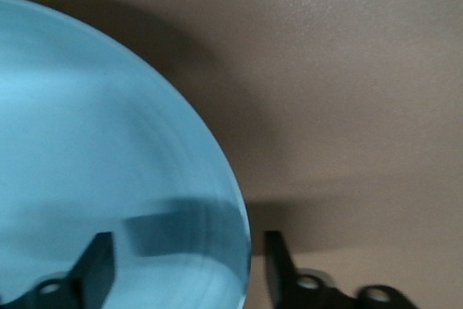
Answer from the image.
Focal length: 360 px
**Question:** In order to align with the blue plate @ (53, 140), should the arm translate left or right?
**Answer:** left

